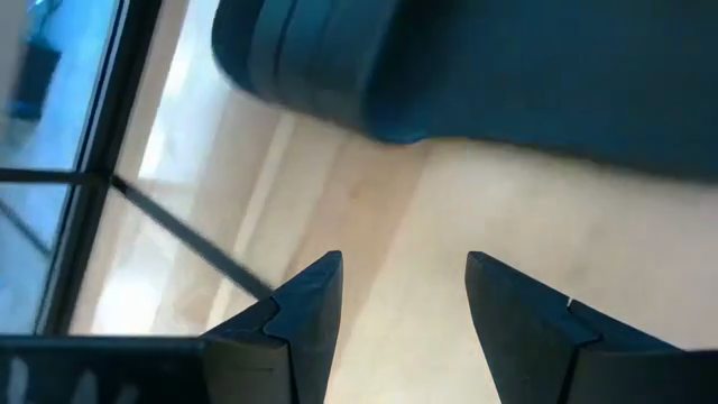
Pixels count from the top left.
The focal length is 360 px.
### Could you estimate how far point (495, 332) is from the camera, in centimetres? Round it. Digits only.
7

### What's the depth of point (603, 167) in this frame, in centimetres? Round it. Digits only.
14

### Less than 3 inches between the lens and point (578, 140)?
no

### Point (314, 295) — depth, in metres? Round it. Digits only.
0.07

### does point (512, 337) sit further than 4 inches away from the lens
no

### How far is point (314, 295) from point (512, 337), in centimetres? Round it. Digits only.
4

